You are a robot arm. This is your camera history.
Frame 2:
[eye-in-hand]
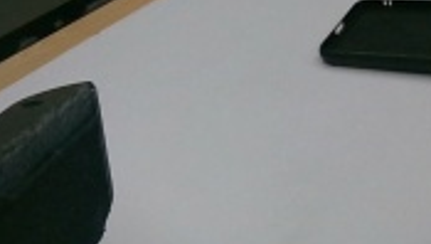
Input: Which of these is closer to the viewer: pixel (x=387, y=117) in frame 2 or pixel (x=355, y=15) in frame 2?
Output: Comparing how far pixel (x=387, y=117) in frame 2 and pixel (x=355, y=15) in frame 2 are from the camera, the nearer is pixel (x=387, y=117) in frame 2.
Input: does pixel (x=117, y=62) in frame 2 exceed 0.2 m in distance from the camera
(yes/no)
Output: Yes.
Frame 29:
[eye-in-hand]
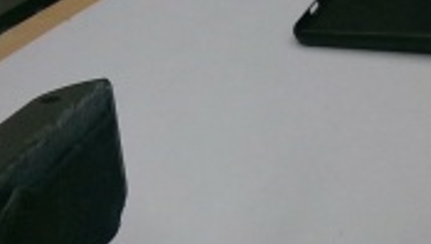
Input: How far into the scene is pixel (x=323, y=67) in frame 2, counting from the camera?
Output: The camera depth at pixel (x=323, y=67) in frame 2 is 0.346 m.
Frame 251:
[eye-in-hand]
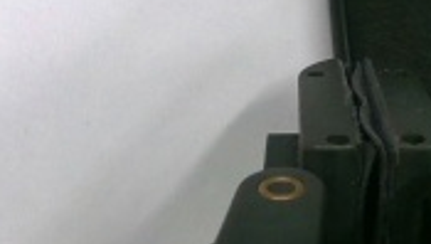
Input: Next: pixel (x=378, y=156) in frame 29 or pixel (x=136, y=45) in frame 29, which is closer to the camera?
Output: Comparing how far pixel (x=378, y=156) in frame 29 and pixel (x=136, y=45) in frame 29 are from the camera, the nearer is pixel (x=378, y=156) in frame 29.
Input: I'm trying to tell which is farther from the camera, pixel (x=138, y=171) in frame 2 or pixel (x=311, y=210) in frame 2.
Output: Looking at pixel (x=138, y=171) in frame 2 and pixel (x=311, y=210) in frame 2, the one further back is pixel (x=138, y=171) in frame 2.
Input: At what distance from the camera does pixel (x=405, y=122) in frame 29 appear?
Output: The camera depth at pixel (x=405, y=122) in frame 29 is 0.258 m.
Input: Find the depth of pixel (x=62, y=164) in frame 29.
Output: Pixel (x=62, y=164) in frame 29 appears at a camera distance of 0.082 m.
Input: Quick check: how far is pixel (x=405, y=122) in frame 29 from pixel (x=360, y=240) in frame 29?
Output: The real-world distance between pixel (x=405, y=122) in frame 29 and pixel (x=360, y=240) in frame 29 is approximately 0.076 m.
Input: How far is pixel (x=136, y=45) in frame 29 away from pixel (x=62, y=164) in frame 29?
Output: The direct distance between pixel (x=136, y=45) in frame 29 and pixel (x=62, y=164) in frame 29 works out to 0.332 m.
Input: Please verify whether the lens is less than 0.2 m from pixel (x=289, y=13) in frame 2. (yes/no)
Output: No.
